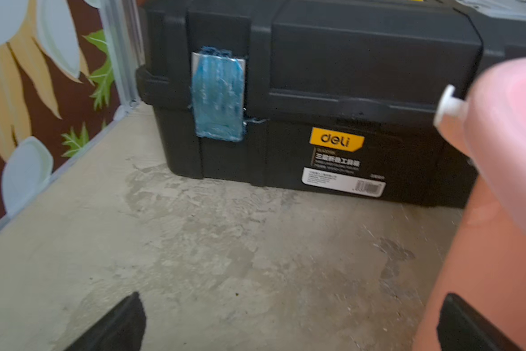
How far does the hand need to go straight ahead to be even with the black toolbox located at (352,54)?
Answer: Roughly 18.9 centimetres.
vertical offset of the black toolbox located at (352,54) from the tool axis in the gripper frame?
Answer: Shift 3.6 centimetres up.
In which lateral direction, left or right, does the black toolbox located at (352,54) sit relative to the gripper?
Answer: My answer: right.
